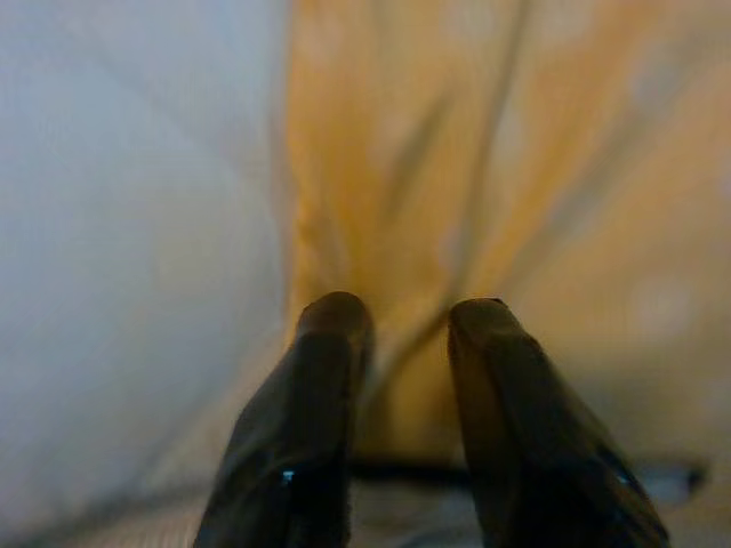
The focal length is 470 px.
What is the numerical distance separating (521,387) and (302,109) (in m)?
0.067

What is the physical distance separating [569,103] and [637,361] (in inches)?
2.21

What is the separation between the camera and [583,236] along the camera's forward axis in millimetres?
99

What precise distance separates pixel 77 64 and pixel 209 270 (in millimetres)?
48

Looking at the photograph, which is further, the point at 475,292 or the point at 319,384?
the point at 475,292

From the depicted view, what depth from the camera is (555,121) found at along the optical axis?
0.092 meters

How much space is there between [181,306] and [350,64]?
0.200 ft

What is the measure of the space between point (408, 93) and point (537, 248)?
43 mm

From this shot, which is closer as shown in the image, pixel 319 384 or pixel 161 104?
pixel 319 384

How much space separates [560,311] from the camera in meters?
0.103

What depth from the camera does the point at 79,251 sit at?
95 millimetres

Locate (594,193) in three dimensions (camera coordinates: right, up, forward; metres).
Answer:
(0.047, 0.017, 0.096)

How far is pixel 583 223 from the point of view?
0.098 m

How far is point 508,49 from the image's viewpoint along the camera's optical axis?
0.290 feet

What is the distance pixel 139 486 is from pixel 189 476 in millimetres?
11

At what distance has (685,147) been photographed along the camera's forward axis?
0.296 feet

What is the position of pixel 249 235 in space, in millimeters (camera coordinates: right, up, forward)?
(-25, 8, 98)

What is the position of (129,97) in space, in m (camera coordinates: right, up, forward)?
(-0.048, 0.036, 0.093)

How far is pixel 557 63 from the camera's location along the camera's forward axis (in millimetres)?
91

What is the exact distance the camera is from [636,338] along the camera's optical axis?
100 mm
